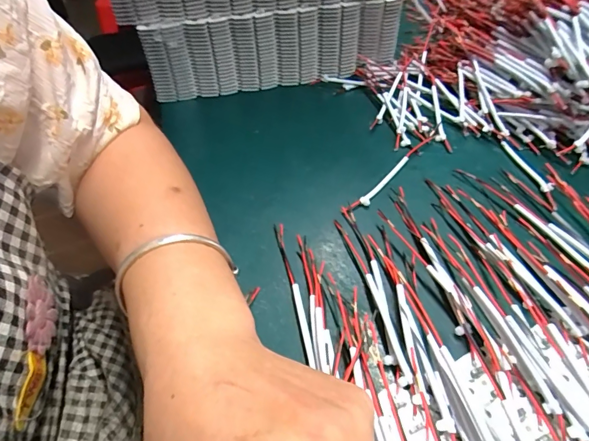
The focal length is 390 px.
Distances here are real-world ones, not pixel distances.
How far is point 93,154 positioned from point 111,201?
0.043 m

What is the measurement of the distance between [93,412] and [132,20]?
1.233 feet

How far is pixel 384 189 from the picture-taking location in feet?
1.085

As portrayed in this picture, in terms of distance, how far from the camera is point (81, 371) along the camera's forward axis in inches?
10.97

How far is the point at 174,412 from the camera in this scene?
137 mm

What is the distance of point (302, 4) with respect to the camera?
428 millimetres

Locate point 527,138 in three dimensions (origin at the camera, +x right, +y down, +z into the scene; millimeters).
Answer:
(219, -77, 364)

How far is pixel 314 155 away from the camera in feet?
1.241

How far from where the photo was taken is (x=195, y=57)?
0.436 meters

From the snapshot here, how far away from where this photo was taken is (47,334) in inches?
8.14

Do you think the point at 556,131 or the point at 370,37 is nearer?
the point at 556,131

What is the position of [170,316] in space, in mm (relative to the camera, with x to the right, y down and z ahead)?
(-56, 43, 174)

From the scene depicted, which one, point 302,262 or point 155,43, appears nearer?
point 302,262

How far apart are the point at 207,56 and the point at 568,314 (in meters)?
0.413

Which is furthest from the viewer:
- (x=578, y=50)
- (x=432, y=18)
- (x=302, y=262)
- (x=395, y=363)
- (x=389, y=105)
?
(x=432, y=18)

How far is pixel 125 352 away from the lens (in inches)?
11.69

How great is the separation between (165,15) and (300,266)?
31.7 cm

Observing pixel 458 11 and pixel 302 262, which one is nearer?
pixel 302 262

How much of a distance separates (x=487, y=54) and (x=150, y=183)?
0.357m

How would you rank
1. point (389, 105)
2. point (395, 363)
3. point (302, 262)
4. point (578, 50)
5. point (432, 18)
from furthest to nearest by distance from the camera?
point (432, 18) > point (389, 105) > point (578, 50) > point (302, 262) > point (395, 363)

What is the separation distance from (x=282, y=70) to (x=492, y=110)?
240 mm

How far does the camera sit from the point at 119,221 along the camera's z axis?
0.743ft

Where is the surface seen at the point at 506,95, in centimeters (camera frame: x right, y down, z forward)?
(20.4, -12.1, 37.3)
